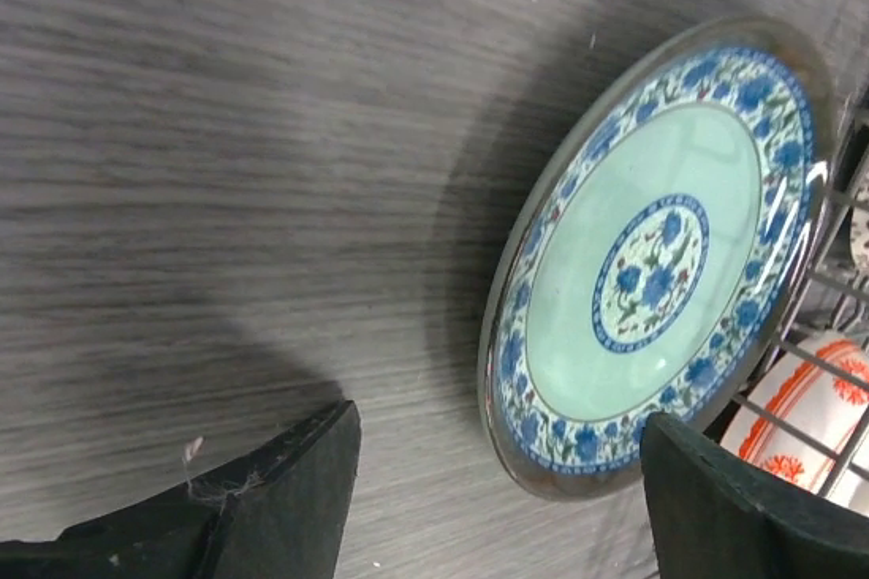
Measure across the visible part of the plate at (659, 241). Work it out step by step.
Real size ≈ 15.0 cm
Opposite edges: (542, 494), (765, 20)
Apparent size = √((765 - 542)² + (494 - 20)²) = 524 px
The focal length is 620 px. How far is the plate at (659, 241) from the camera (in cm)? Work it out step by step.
Depth = focal length × real size / apparent size = 620 × 15.0 / 524 = 17.7 cm
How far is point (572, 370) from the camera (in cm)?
19.5
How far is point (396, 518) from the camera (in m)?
0.180
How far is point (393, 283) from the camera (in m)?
0.142
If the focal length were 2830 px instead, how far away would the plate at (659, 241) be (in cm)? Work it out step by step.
Depth = focal length × real size / apparent size = 2830 × 15.0 / 524 = 81.0 cm
